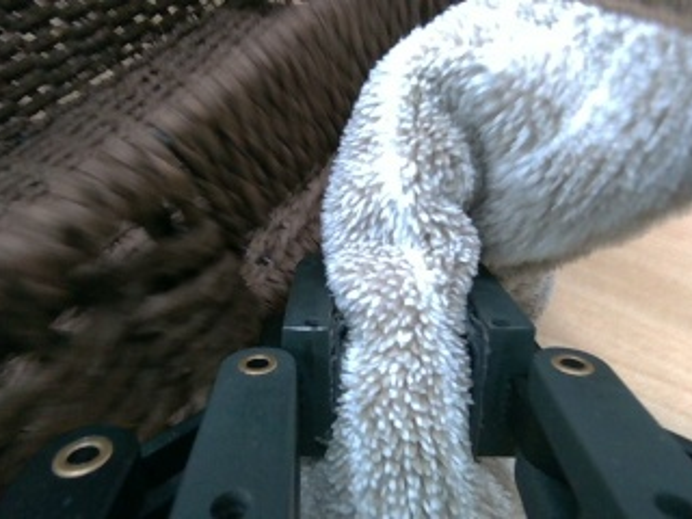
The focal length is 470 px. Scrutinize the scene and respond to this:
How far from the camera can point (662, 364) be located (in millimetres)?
154

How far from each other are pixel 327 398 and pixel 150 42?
31.3 centimetres

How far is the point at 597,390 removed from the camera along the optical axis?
64mm

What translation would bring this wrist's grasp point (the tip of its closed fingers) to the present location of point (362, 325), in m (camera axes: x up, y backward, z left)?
(-0.004, 0.037, 0.006)

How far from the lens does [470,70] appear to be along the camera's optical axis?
0.076 meters

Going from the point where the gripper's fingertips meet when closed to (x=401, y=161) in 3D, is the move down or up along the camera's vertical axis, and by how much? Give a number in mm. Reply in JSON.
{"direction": "up", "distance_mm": 23}

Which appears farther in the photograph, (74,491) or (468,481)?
(468,481)

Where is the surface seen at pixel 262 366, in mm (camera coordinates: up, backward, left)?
(-16, -69, 12)

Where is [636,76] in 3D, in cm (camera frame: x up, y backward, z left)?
(2.7, -6.9, -4.3)

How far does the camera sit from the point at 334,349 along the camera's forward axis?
0.074 metres

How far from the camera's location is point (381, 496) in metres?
0.068

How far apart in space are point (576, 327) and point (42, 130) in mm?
304

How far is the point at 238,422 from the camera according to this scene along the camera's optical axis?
0.185 ft

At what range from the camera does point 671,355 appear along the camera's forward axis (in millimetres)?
155

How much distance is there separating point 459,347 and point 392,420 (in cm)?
1.6

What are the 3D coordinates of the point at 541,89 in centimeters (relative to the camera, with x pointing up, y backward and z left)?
(2.7, -7.4, -3.1)

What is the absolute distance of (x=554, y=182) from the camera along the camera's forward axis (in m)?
0.077

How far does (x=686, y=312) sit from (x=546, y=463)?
13.5 centimetres

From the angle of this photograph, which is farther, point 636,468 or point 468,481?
point 468,481

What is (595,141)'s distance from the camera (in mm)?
73

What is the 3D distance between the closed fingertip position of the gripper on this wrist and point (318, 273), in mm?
30

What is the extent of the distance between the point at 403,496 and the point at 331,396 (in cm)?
1.8

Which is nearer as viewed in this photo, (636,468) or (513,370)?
(636,468)

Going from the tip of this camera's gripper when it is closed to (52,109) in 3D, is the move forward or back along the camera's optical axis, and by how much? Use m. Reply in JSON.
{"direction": "forward", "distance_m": 0.169}

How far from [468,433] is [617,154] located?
0.162ft
